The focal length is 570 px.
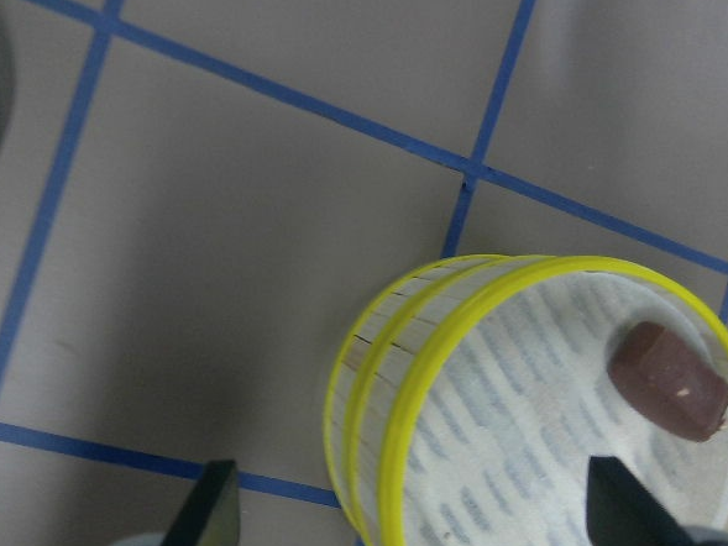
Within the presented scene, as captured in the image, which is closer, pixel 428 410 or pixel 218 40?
pixel 428 410

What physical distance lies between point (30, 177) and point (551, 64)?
1.139 ft

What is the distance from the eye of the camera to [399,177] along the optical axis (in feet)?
1.247

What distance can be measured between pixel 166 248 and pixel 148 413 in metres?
0.099

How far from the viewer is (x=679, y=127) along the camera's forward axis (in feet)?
1.435

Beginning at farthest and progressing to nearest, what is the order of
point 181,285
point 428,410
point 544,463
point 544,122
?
1. point 544,122
2. point 181,285
3. point 544,463
4. point 428,410

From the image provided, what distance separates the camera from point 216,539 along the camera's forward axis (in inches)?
4.94

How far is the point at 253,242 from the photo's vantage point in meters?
0.357

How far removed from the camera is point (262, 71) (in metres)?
0.354

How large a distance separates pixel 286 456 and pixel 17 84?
0.269 metres

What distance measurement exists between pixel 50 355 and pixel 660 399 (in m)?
0.342

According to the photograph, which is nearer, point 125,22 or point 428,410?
point 428,410

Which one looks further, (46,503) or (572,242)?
(572,242)

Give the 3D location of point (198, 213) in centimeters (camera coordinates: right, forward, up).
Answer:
(-10.1, 34.8, 3.7)

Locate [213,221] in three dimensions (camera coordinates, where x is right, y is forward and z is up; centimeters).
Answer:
(-9.2, 35.0, 3.1)

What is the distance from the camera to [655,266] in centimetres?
43.6

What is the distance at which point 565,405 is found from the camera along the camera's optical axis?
320 mm

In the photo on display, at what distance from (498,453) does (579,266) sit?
0.111 meters

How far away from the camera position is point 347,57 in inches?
14.49

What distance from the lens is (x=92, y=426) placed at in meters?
0.336

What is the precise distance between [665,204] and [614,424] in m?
0.196

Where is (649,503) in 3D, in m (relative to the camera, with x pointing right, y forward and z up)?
(0.061, 0.121, -0.049)

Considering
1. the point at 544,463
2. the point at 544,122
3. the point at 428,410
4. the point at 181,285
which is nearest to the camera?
the point at 428,410
